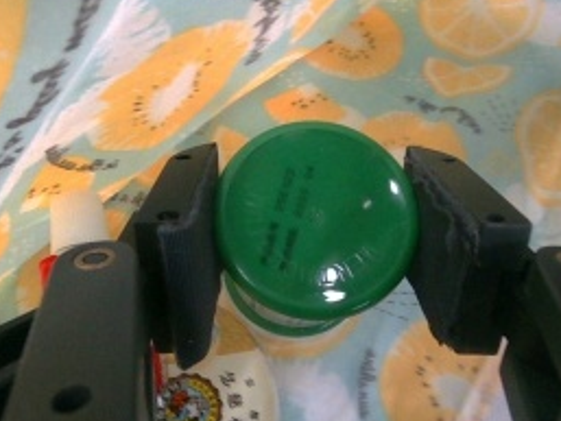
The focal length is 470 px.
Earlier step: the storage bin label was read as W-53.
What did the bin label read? The bin label read W-53.
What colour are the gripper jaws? The gripper jaws are black or dark grey.
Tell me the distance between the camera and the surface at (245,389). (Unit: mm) 125mm
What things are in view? A round container with a lid, two dark gripper jaws, a partly hidden item with a white cap, a round label with writing, and a fruit-patterned cloth.
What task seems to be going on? Gripping a lidded container
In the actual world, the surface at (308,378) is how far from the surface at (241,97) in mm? 108mm
